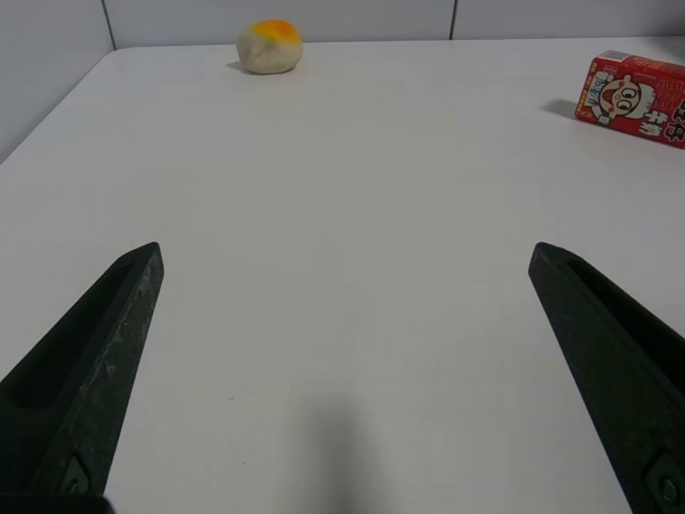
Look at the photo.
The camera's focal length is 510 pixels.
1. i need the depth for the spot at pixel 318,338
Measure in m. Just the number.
0.250
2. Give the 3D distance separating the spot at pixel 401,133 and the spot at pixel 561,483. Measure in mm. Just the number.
286
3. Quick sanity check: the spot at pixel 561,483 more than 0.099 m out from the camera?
yes
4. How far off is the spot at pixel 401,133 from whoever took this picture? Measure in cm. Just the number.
41.3
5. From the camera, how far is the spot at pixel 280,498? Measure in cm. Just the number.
19.0
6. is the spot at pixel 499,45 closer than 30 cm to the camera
no
